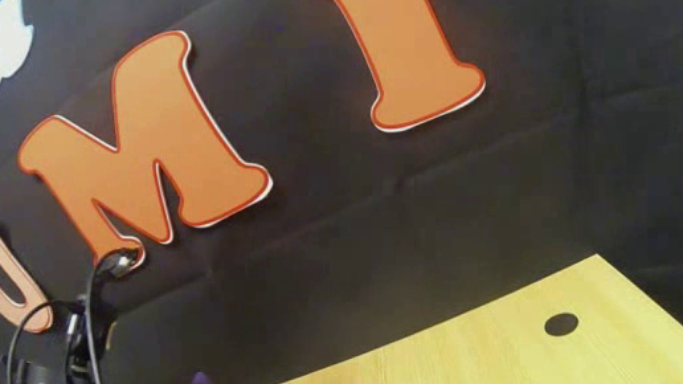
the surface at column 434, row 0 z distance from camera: 49.2 cm
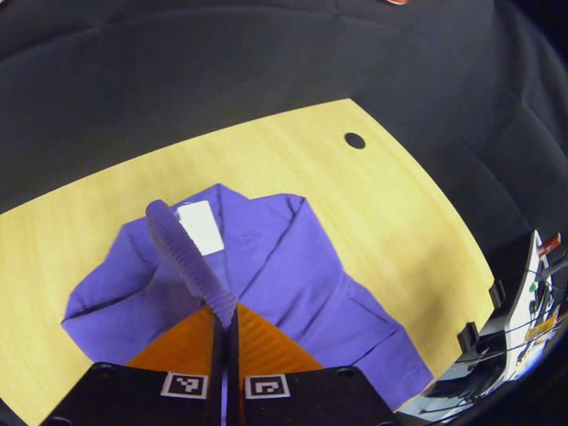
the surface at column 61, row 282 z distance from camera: 28.3 cm
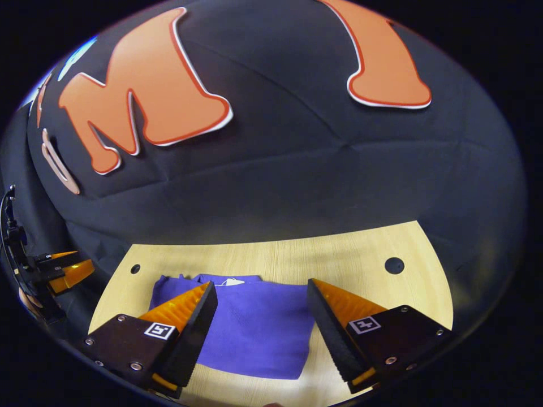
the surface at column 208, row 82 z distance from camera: 18.5 cm
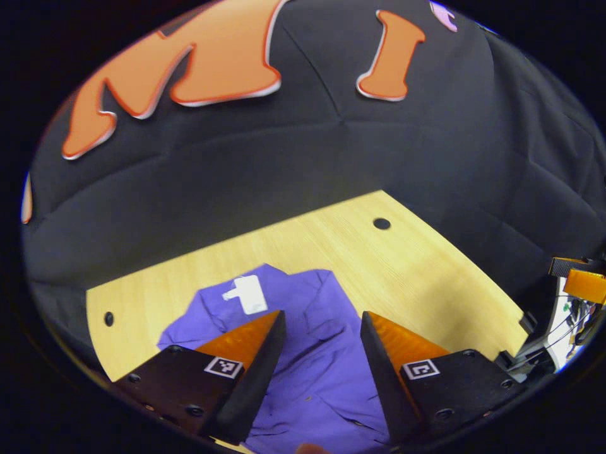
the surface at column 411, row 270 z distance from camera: 29.0 cm
